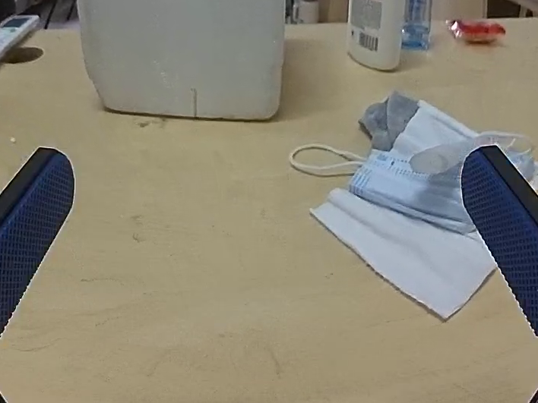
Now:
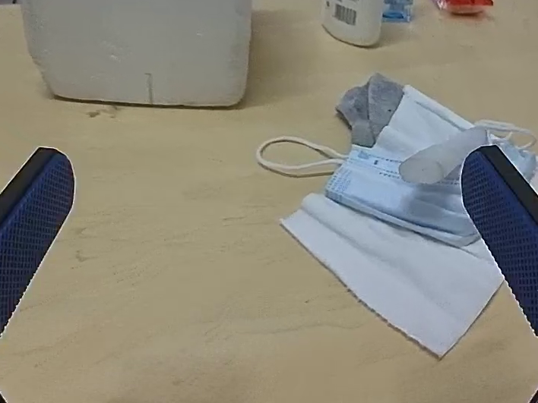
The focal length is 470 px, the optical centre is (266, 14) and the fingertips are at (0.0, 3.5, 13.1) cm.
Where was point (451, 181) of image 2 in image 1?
[453, 176]
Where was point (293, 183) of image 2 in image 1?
[321, 181]
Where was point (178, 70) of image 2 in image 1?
[219, 87]
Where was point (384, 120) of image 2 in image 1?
[400, 128]
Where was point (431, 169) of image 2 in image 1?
[436, 162]
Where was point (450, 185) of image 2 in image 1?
[453, 180]
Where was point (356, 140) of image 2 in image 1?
[375, 146]
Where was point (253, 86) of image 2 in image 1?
[285, 103]
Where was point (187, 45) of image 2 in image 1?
[229, 64]
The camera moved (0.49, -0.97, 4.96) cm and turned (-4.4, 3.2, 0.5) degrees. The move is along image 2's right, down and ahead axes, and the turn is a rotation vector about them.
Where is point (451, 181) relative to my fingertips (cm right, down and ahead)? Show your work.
In image 1: (453, 176)
Lens distortion: large, but it mostly cancels out here
Corrected for the turn = (453, 176) rotated by (4.4, -3.2, -0.5) degrees = (421, 132)
Parallax in y = 132 - 181 = -49 px
Pixels from centre = 132 - 14 = 118 px
Depth = (focal length * move down - pixels from centre * move ahead) / parallax = (470 * (-0.97) - 118 * 4.96) / (-49) = (-455.9 - 585.28) / (-49) = -1041.18 / (-49) = 21.2 cm
Right of the camera ~ 9.3 cm
Down from the camera ~ 8.4 cm
From the fingertips = (right, down, depth) - fingertips = (9.3, 8.4, 21.2) - (0.0, 3.5, 13.1) = (9.3, 4.9, 8.1) cm
Is that point where the fingertips would close? no
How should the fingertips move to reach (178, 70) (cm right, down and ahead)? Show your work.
In image 1: (219, 87)
Lens distortion: small
Corrected for the turn = (219, 87) rotated by (4.4, -3.2, -0.5) degrees = (193, 51)
Parallax in y = 51 - 70 = -19 px
Pixels from centre = 51 - 14 = 37 px
Depth = (focal length * move down - pixels from centre * move ahead) / parallax = (470 * (-0.97) - 37 * 4.96) / (-19) = (-455.9 - 183.52) / (-19) = -639.42 / (-19) = 33.7 cm
Right of the camera = (x - centre x) * depth / focal length = (178 - 266) * 33.7 / 470 = -6.3 cm
Down from the camera = (y - centre y) * depth / focal length = (70 - 14) * 33.7 / 470 = 4.0 cm
From the fingertips = (right, down, depth) - fingertips = (-6.3, 4.0, 33.7) - (0.0, 3.5, 13.1) = (-6.3, 0.5, 20.6) cm
Is that point where the fingertips would close? no
